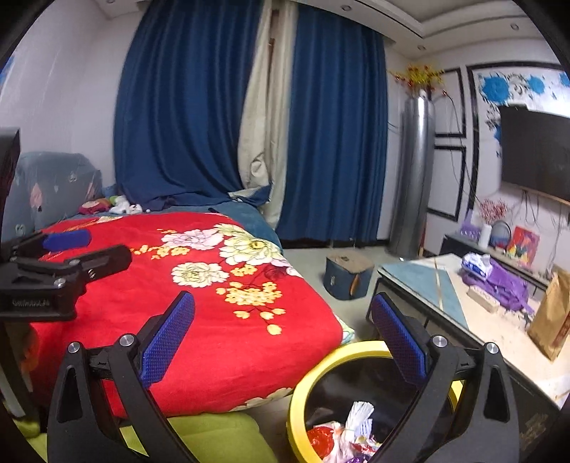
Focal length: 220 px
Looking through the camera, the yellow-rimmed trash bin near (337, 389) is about 0.31 m away.
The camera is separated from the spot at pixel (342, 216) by 2.18 m.
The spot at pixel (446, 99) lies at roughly 1.59 m from the camera.
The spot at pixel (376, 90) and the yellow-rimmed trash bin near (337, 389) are 2.49 m apart.
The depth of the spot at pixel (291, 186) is 1.98 m.
